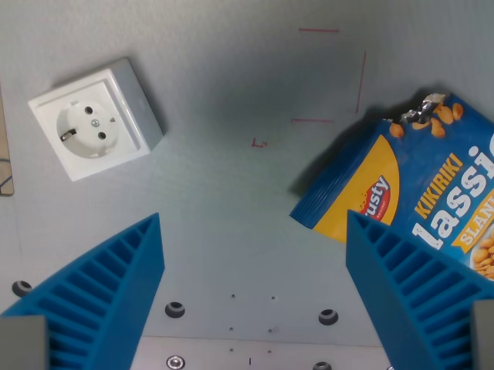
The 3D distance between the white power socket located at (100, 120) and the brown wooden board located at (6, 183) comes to 11.6 centimeters.
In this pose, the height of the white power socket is 5.1 centimeters.
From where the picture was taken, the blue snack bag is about 34.5 centimeters away.
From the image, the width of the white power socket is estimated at 7.3 centimeters.
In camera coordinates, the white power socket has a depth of 32.4 centimeters.
